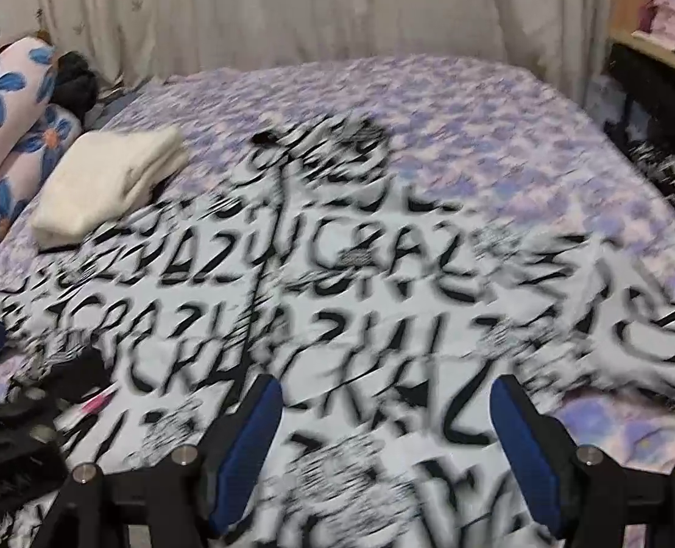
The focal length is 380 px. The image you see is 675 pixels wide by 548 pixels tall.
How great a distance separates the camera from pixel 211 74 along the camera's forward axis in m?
1.264

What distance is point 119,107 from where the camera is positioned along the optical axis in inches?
45.91

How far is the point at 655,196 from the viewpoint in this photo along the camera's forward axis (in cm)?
47.3

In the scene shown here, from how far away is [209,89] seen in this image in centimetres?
109.4

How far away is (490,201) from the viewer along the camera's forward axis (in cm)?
51.9

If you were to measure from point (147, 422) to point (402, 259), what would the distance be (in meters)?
0.328

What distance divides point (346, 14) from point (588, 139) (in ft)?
3.239

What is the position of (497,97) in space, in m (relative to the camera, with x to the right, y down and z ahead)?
(0.388, -0.450, 0.802)

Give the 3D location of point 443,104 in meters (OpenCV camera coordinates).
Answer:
(0.236, -0.399, 0.784)

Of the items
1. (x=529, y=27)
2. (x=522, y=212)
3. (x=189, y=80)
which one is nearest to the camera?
(x=522, y=212)

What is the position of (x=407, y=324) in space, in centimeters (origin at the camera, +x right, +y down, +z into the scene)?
(6.8, 5.0, 35.8)

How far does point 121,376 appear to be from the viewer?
0.344 metres

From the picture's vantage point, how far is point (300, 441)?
0.264m

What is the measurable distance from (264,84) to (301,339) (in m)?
0.949

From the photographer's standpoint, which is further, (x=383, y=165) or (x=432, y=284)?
(x=383, y=165)

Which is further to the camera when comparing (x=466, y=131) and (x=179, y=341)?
(x=466, y=131)

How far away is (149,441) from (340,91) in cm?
89.1

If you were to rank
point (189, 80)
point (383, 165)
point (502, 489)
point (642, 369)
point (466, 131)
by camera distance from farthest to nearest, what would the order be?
point (189, 80), point (466, 131), point (383, 165), point (642, 369), point (502, 489)

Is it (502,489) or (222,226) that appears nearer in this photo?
(502,489)

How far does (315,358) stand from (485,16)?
1389mm

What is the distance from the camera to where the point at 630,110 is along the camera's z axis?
0.832 meters

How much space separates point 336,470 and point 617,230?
0.499 m

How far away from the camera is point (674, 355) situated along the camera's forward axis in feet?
0.904
